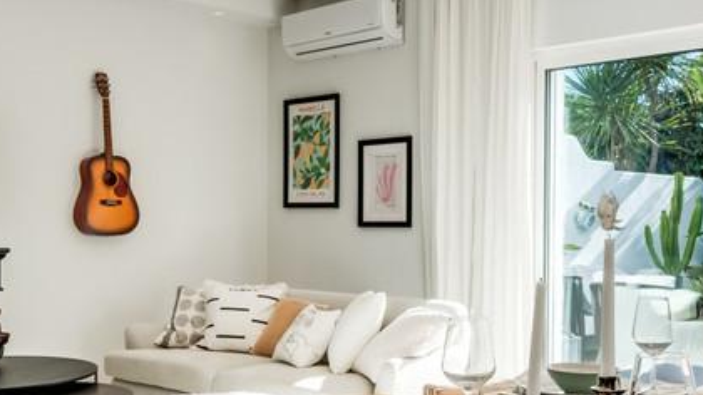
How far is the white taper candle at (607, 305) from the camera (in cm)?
152.4
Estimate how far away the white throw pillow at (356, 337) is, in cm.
478.1
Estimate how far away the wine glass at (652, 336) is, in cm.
178.8
